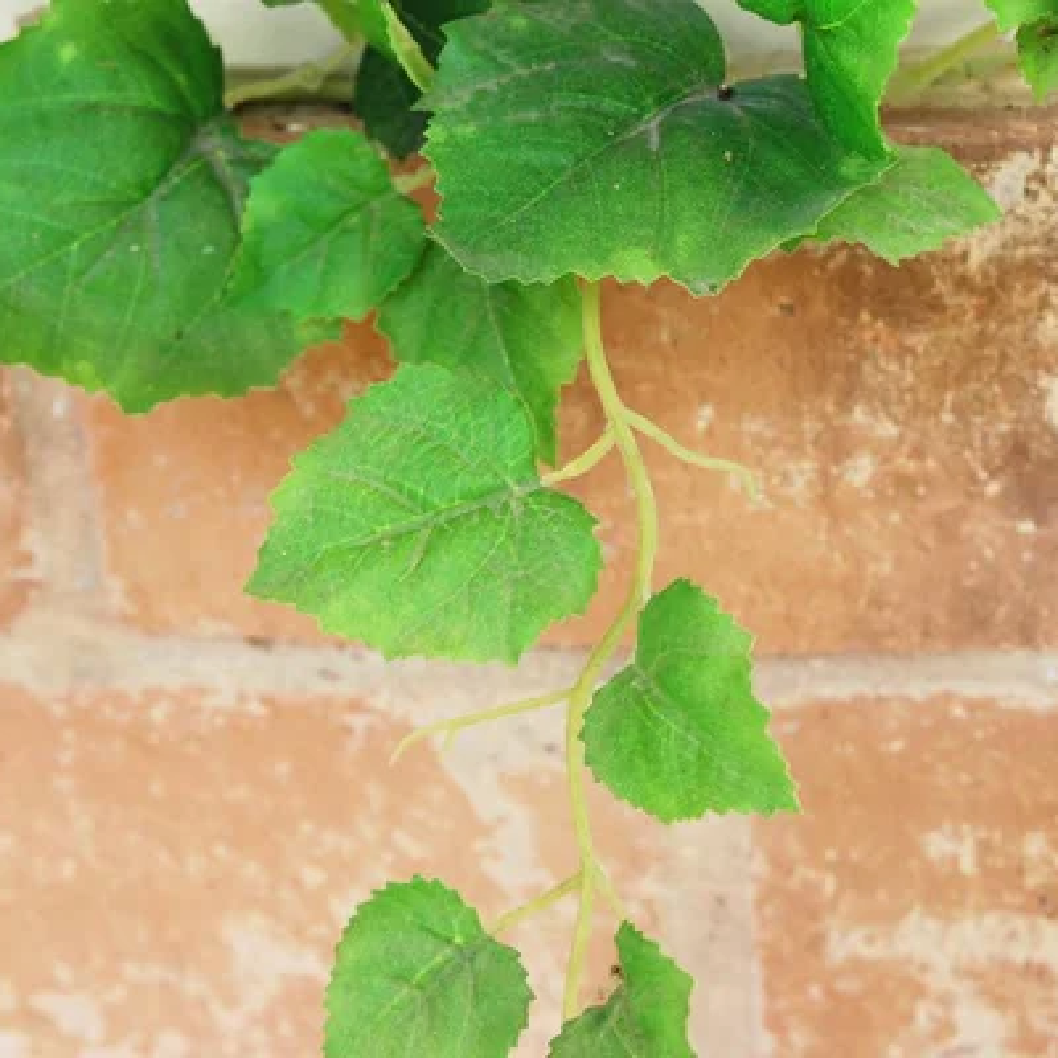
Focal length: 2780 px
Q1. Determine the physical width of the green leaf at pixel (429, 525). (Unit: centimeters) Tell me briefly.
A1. Best guess: 6.1 centimetres.

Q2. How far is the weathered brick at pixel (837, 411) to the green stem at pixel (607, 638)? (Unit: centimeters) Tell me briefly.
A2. About 8.9 centimetres apart.

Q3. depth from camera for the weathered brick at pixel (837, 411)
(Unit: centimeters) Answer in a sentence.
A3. The depth is 59.6 centimetres.

